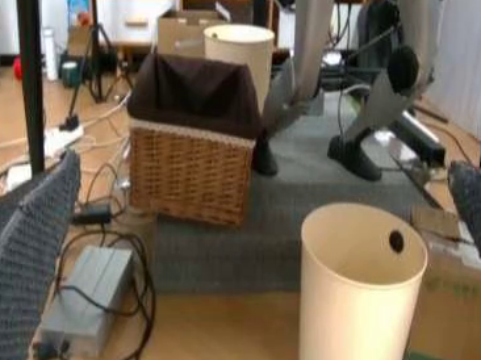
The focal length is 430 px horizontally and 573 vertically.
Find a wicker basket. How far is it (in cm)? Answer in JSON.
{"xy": [191, 172], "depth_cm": 105.3}
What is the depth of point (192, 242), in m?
1.061
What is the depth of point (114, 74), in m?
2.519
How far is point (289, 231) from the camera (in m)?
1.087
